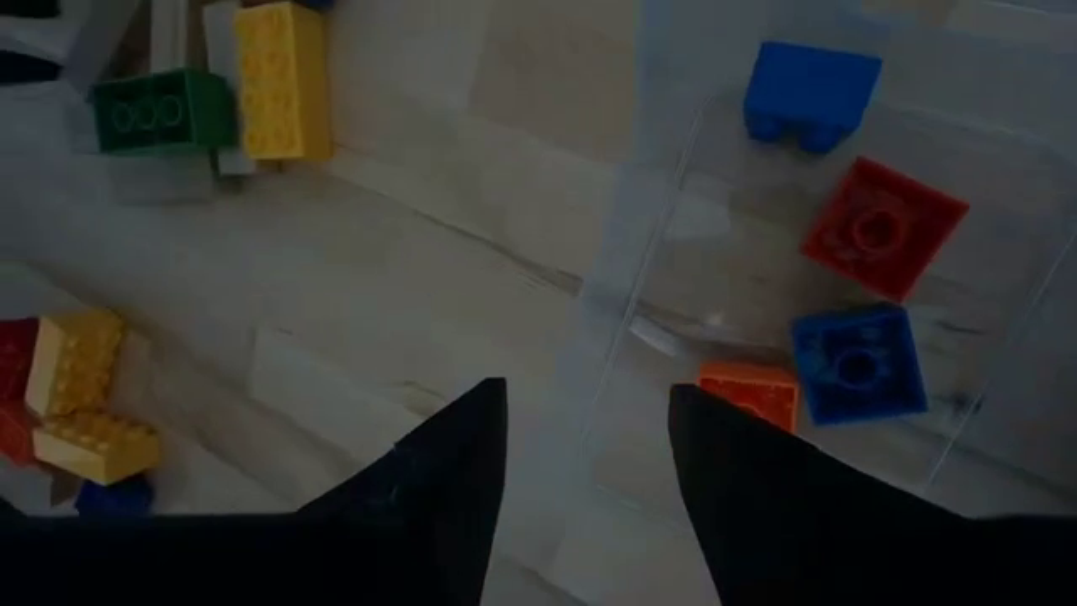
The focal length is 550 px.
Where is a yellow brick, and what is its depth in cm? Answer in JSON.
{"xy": [278, 27], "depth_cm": 23.0}
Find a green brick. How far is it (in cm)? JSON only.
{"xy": [162, 111], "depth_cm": 23.8}
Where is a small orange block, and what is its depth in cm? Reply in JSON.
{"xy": [761, 388], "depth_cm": 17.8}
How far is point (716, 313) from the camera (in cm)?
20.5
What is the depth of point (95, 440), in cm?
31.7
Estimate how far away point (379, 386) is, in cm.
26.7
